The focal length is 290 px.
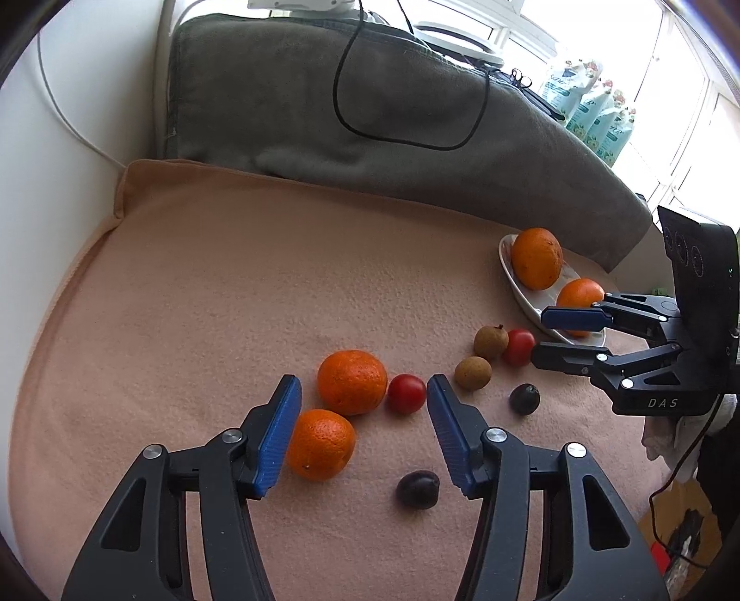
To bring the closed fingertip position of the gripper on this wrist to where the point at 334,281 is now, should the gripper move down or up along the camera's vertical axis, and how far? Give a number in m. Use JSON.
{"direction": "up", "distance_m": 0.055}

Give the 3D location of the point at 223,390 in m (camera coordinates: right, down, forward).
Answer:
(-0.083, 0.049, 0.146)

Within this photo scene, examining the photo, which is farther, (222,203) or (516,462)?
(222,203)

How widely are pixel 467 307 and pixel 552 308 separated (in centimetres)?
8.1

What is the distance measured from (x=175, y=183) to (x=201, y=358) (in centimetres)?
20.2

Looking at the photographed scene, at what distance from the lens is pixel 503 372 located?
0.21 m

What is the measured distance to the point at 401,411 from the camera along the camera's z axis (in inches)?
6.60

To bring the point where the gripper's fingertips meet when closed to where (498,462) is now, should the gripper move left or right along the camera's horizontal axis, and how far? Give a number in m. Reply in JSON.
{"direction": "right", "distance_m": 0.038}

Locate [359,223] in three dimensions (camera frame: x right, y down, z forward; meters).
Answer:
(-0.005, -0.086, 0.284)

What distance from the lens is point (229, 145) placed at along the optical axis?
25.2 centimetres

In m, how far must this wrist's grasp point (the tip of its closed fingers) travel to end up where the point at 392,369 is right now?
0.06

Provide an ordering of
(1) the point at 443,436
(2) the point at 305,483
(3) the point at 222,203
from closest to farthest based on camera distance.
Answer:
(1) the point at 443,436, (2) the point at 305,483, (3) the point at 222,203

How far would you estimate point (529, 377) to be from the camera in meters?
0.22

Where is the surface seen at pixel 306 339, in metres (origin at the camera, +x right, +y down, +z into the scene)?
(-0.039, 0.022, 0.186)

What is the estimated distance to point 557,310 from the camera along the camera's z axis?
7.33 inches

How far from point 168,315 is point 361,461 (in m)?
0.16

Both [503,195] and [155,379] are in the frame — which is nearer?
[155,379]

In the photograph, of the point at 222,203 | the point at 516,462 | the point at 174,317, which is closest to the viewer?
the point at 516,462

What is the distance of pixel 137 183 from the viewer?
0.20 metres

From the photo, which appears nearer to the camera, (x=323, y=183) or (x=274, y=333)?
(x=274, y=333)

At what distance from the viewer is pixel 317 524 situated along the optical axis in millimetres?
114

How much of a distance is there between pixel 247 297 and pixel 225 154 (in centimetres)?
19.0

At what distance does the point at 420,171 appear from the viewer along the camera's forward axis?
0.28 meters

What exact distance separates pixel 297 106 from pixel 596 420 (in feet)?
1.45

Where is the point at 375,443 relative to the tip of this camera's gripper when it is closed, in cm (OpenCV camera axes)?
(0.7, 4.5, 2.3)

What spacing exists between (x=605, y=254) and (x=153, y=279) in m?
0.71

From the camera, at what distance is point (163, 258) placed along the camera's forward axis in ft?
0.62
